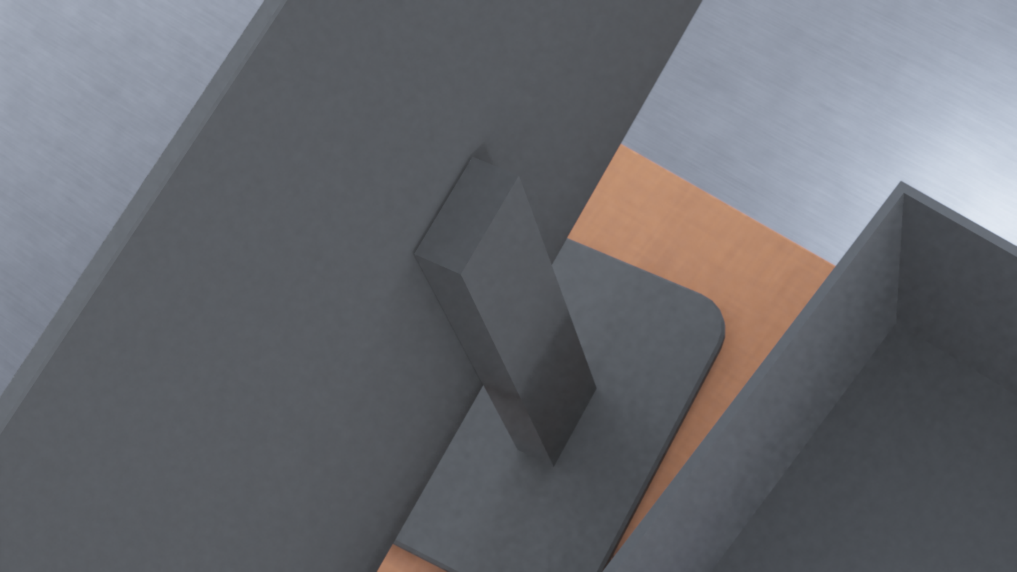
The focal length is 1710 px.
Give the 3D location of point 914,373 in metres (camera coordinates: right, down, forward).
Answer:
(0.238, 0.051, 1.000)

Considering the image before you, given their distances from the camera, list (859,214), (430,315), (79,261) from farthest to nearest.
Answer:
1. (79,261)
2. (859,214)
3. (430,315)

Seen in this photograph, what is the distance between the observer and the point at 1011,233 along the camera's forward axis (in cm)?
180.4

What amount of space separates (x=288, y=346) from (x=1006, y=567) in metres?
0.46

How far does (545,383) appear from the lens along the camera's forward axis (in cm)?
93.5

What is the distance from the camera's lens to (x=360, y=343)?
76.6cm

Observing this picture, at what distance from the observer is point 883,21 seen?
194.0 cm

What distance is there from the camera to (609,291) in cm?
105.0

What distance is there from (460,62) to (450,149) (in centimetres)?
4.5

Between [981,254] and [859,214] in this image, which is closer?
[981,254]

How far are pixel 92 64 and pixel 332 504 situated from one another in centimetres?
143.0

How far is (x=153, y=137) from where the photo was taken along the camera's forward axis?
6.740 feet

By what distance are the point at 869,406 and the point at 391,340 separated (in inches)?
13.23

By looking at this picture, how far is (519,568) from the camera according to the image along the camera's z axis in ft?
3.24

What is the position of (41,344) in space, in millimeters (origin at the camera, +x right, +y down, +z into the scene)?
(-153, 19, 559)

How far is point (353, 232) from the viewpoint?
2.353ft

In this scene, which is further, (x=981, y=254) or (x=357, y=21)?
(x=981, y=254)

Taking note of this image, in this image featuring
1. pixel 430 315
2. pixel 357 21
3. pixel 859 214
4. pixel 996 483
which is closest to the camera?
pixel 357 21

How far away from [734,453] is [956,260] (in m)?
0.15

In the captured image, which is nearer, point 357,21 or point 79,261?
point 357,21

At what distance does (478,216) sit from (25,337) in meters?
1.31

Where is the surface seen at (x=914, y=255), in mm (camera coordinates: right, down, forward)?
(219, -16, 920)

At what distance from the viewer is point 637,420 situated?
1011 mm
